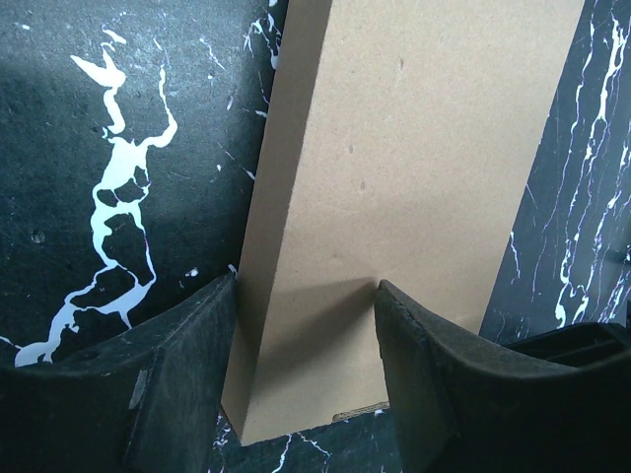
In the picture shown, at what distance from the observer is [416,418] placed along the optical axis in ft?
0.299

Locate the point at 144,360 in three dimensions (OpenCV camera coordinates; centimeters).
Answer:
(-3.0, 2.2, 7.1)

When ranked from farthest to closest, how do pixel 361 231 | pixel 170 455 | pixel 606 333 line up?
pixel 606 333
pixel 361 231
pixel 170 455

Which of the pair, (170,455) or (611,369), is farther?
(170,455)

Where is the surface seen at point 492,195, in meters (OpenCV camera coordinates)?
(0.084, -0.020, 0.175)

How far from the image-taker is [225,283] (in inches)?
5.39

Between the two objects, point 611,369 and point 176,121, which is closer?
point 611,369

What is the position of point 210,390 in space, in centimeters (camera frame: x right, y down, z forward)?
(-2.9, 4.4, 11.2)

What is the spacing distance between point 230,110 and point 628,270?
0.461m

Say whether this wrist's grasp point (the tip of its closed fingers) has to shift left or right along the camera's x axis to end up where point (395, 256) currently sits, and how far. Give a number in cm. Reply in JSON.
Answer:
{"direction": "right", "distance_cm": 3.6}

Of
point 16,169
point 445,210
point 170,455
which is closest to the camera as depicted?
point 170,455

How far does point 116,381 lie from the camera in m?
0.059

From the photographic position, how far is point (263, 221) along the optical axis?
134mm

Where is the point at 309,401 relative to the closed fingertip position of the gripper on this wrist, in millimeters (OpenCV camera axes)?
(2, 44, 0)

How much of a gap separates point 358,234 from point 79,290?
0.309ft

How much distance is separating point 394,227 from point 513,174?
0.244 feet

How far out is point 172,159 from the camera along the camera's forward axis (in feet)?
0.415

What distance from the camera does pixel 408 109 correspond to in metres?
0.134

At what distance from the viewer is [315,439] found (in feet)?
0.673

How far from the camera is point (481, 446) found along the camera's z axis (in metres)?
0.062

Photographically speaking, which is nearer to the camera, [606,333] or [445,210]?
[445,210]

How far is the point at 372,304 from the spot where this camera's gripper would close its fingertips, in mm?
28

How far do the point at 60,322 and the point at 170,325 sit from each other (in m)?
0.053

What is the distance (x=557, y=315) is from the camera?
0.335 metres

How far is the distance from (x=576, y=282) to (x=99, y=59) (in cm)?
38.3

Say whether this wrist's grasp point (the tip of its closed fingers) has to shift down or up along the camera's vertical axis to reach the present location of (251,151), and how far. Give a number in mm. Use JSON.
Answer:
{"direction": "up", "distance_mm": 51}

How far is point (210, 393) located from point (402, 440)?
0.056 m
